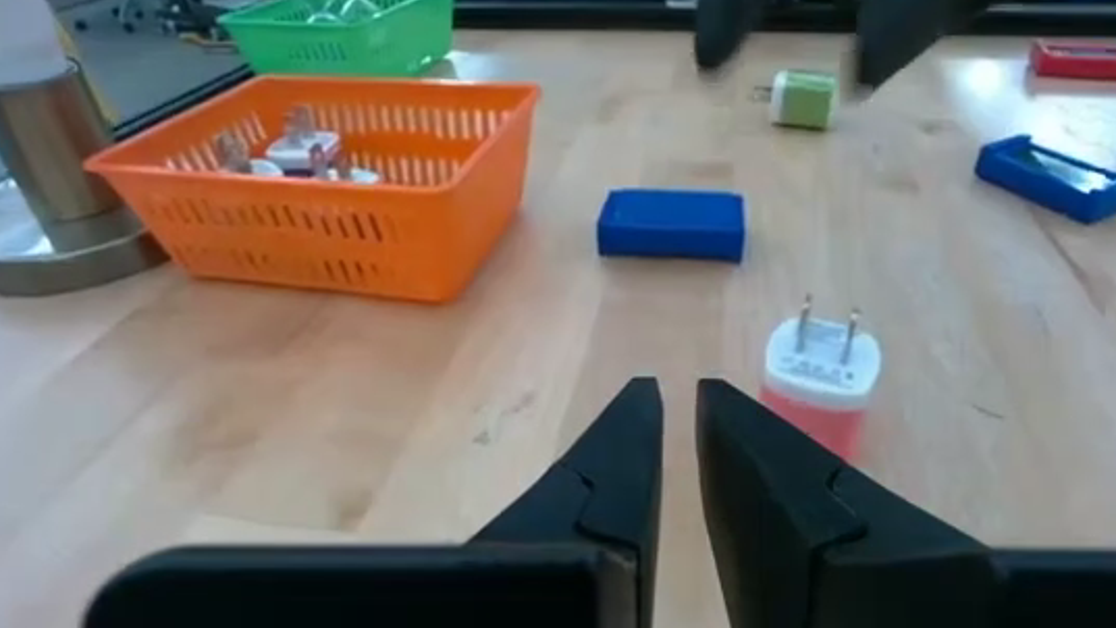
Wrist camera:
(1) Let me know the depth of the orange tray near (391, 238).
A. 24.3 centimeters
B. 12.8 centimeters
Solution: A
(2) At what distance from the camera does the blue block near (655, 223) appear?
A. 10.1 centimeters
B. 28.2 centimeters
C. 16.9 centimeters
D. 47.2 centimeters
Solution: B
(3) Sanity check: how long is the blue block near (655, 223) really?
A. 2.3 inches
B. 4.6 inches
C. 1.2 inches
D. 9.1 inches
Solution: A
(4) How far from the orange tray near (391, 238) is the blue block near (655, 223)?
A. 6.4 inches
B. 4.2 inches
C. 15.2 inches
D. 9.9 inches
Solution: B
